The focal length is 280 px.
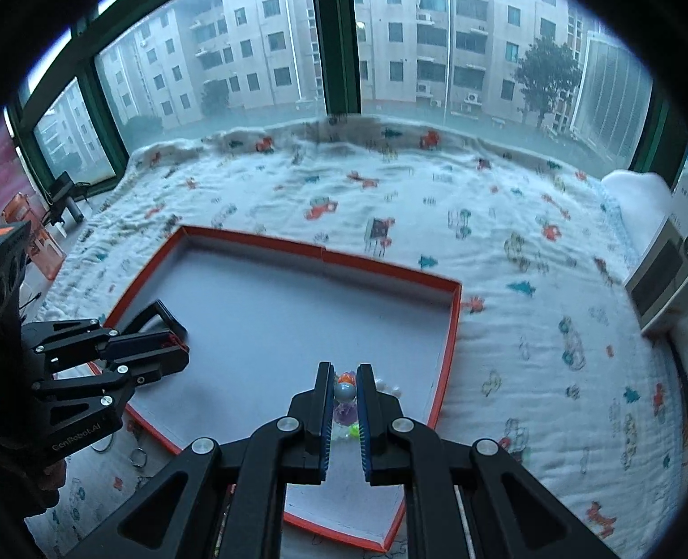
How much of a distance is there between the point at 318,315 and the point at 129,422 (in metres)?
0.201

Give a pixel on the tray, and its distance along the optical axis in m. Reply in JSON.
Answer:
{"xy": [451, 329], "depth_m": 0.181}

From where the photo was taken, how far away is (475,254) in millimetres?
252

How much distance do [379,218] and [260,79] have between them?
35.7cm

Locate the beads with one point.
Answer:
(345, 392)

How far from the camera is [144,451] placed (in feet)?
0.479

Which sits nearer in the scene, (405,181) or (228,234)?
(228,234)

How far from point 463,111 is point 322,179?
271 mm

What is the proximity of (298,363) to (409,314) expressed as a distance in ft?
0.310

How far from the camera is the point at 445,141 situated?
38.0 centimetres

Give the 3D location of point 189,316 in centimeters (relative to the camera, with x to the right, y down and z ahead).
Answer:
(-14.6, 3.3, 23.0)

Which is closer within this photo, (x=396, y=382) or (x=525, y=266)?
(x=396, y=382)

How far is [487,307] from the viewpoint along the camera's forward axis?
213 millimetres

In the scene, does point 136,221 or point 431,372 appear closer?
point 431,372

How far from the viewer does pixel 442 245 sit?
0.262 metres

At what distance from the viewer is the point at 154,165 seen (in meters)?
0.463

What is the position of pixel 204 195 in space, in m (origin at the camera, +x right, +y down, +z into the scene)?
(-0.209, -0.129, 0.364)

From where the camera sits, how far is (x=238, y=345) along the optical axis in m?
0.208

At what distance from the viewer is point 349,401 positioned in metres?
0.121
